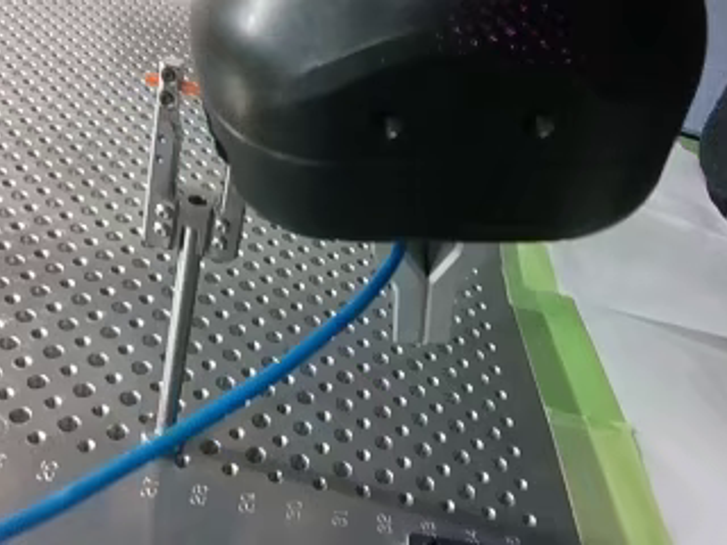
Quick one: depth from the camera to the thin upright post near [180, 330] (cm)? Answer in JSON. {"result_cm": 26.2}
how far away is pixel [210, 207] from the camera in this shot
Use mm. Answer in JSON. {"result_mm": 232}
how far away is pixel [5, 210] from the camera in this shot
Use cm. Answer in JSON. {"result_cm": 40.2}
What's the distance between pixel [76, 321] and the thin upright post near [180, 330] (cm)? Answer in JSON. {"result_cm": 11.2}
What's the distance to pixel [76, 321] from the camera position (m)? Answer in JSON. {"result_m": 0.346}
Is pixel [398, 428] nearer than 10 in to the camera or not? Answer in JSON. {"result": false}
